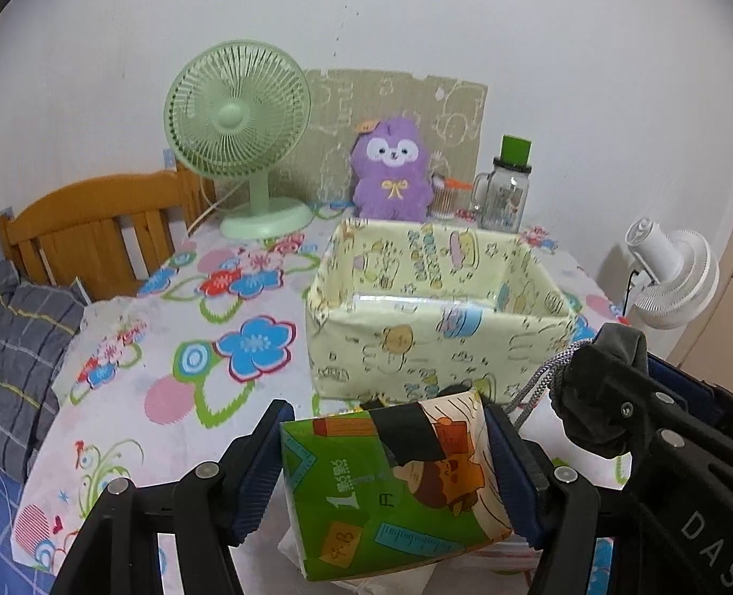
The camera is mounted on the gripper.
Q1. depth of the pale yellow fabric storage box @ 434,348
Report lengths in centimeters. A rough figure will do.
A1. Approximately 22 cm.

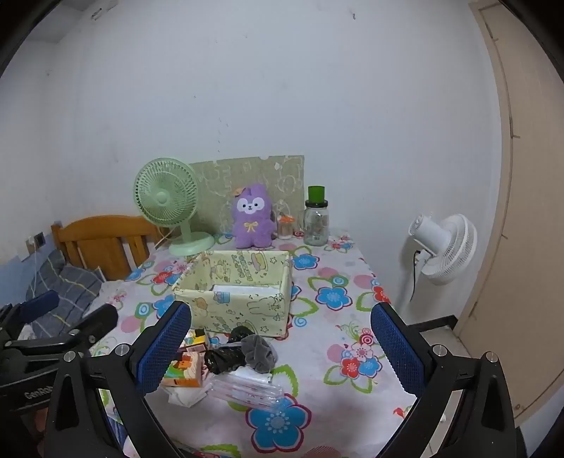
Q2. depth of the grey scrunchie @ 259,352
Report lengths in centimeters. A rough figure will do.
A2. Approximately 28 cm.

